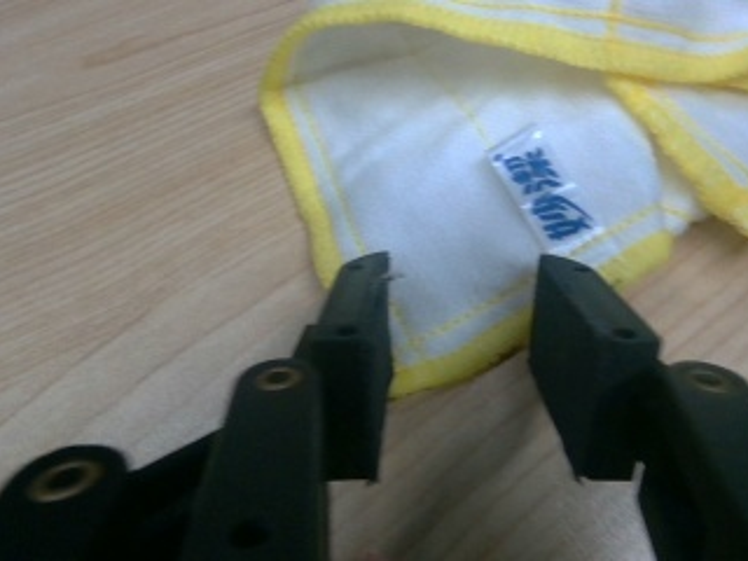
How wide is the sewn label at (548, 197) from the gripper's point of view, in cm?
About 1.2 cm, judging by the image.

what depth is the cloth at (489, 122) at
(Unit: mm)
Depth: 120 mm.

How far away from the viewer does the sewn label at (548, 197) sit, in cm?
I'd estimate 10.6 cm.

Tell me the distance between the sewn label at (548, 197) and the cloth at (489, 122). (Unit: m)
Just about 0.026 m.

